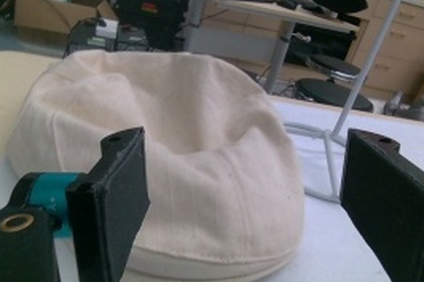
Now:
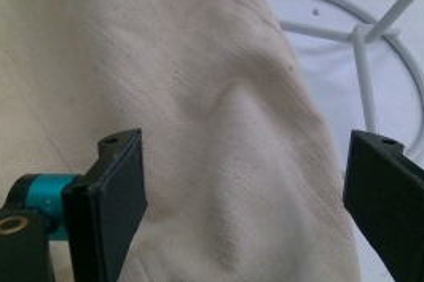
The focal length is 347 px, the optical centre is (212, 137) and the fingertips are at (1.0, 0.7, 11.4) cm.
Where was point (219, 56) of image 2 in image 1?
[246, 115]
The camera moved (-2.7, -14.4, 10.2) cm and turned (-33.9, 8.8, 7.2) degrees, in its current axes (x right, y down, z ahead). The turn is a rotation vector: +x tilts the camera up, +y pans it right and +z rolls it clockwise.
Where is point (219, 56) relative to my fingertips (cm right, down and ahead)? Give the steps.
In image 1: (246, 115)
Lens distortion: small
With the camera's turn undone = (246, 115) rotated by (33.9, -8.8, -7.2) degrees = (173, -131)
Shift in y = -131 - 56 = -187 px
Pixels from centre = -131 - 137 = -268 px
Depth = (focal length * move down - pixels from centre * move ahead) / shift = (347 * (-14.4) - (-268) * 10.2) / (-187) = (-4996.8 - (-2733.6)) / (-187) = -2263.2 / (-187) = 12.1 cm
Right of the camera = (x - centre x) * depth / focal length = (219 - 212) * 12.1 / 347 = 0.2 cm
Down from the camera = (y - centre y) * depth / focal length = (56 - 137) * 12.1 / 347 = -2.8 cm
From the fingertips = (right, down, depth) - fingertips = (0.2, -2.8, 12.1) - (1.0, 0.7, 11.4) = (-0.8, -3.5, 0.7) cm
Would closing now pinch that exact spot? no
